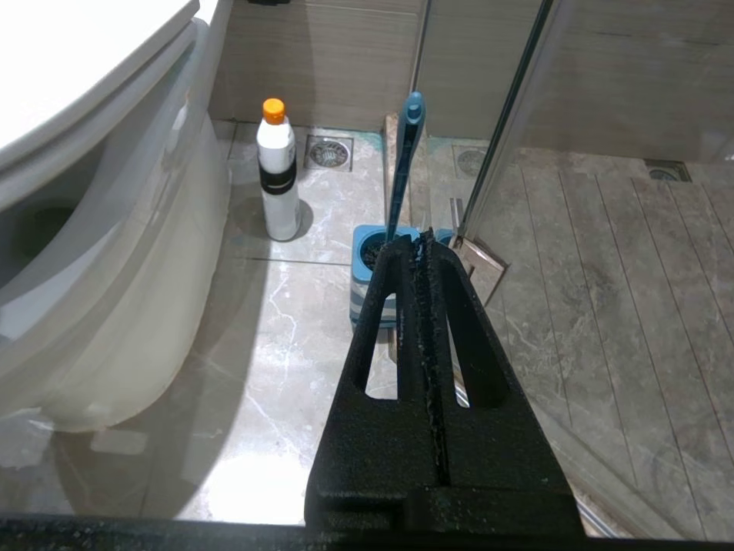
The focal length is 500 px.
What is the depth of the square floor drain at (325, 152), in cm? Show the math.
Real size ≈ 9.3 cm
Opposite edges: (306, 151), (351, 155)
Size in pixels = √((351 − 306)² + (155 − 151)²) = 45 px
Distance from the camera = focal length × real size ÷ size in pixels = 500 × 9.3 ÷ 45 = 103.3 cm
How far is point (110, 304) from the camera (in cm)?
45.9
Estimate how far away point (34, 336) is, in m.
0.360
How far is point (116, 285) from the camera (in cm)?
44.9
